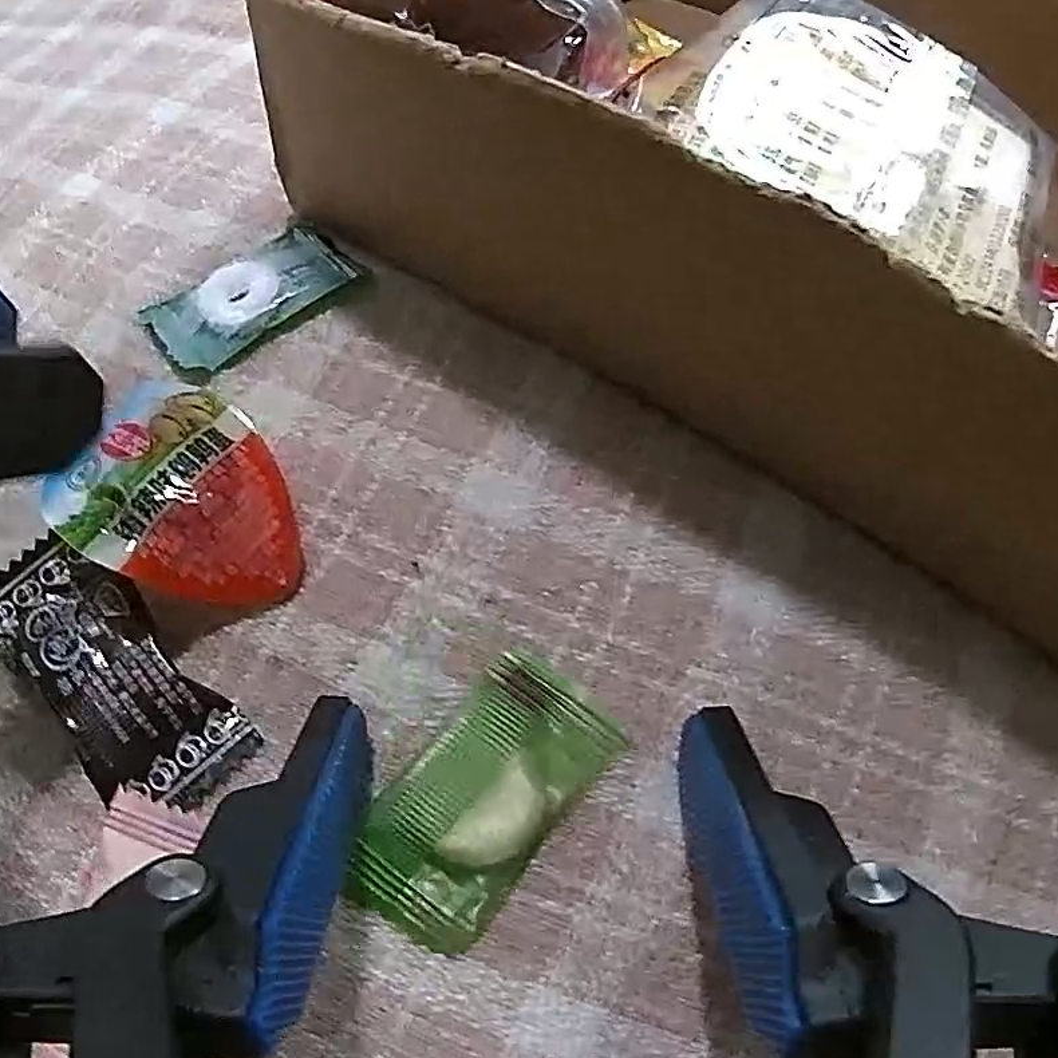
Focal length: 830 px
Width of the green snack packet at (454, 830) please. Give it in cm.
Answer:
2.3 cm
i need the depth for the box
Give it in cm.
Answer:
11.8 cm
